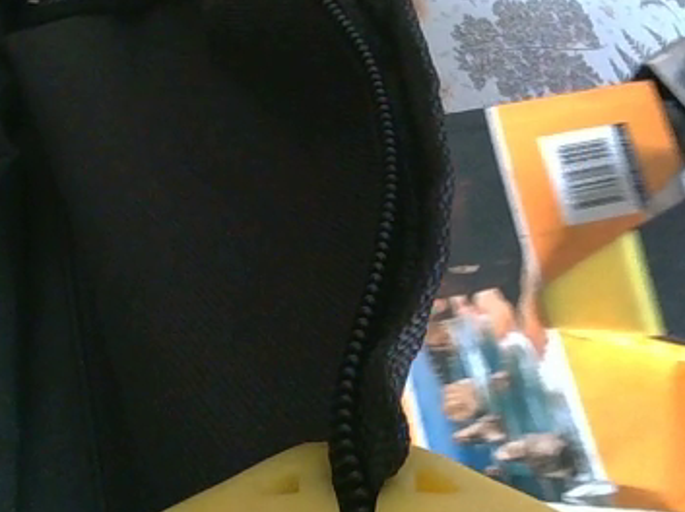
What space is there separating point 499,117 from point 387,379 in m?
0.203

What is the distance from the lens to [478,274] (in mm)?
261

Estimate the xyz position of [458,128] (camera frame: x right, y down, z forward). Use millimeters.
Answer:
(42, -47, 274)

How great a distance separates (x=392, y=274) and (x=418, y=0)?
1.474ft

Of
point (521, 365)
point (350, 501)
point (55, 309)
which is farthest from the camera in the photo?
point (55, 309)

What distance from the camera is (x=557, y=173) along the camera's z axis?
0.891 feet

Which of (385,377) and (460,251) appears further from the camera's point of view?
(460,251)

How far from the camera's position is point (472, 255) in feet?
0.861

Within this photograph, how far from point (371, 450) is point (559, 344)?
0.592 feet

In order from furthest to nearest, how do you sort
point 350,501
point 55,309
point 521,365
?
point 55,309 → point 521,365 → point 350,501

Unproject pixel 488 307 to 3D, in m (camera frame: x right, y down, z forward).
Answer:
(0.049, 0.017, 0.257)

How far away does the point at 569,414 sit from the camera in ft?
0.799

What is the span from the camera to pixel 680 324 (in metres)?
0.233

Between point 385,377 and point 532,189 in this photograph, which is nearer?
point 385,377

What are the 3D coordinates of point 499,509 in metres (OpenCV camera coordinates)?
(0.015, 0.024, 0.075)

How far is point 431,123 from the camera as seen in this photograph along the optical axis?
0.109 m

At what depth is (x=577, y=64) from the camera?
578 millimetres

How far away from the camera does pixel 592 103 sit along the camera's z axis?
27.8 cm

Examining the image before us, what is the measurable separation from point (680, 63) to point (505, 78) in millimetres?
269

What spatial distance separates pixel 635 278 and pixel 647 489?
0.064 metres

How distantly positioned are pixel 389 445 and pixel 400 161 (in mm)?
42

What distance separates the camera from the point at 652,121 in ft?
0.909

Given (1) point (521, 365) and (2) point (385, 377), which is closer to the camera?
(2) point (385, 377)
